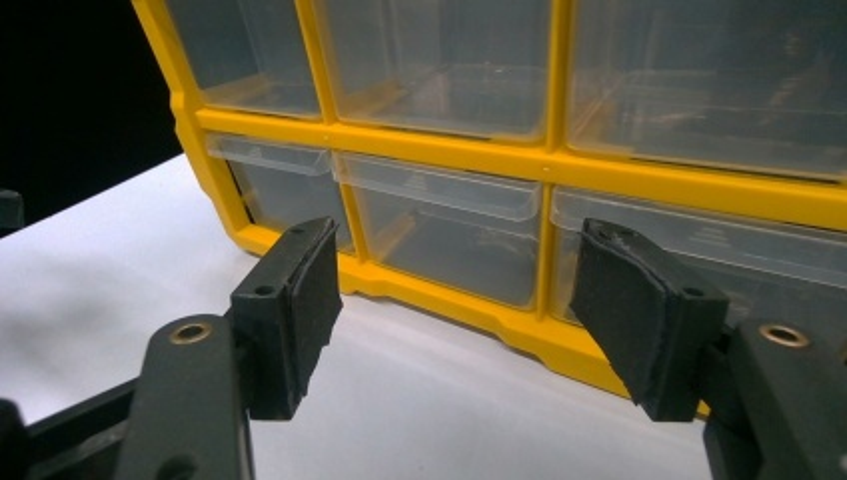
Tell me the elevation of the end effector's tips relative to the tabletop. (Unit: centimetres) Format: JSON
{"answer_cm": 12.9}
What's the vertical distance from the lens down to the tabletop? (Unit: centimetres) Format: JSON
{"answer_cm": 20.0}
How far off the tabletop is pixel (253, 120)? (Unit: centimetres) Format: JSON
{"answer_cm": 11.7}
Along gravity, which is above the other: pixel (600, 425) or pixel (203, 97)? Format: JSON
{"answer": "pixel (203, 97)"}
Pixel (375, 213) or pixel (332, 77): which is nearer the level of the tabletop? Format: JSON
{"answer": "pixel (375, 213)"}
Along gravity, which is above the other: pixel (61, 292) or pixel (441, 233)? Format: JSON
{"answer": "pixel (441, 233)"}
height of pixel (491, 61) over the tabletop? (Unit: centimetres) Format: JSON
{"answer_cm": 15.4}
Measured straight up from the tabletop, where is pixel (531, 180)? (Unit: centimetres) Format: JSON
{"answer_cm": 10.7}
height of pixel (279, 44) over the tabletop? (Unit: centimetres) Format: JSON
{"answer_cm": 15.9}
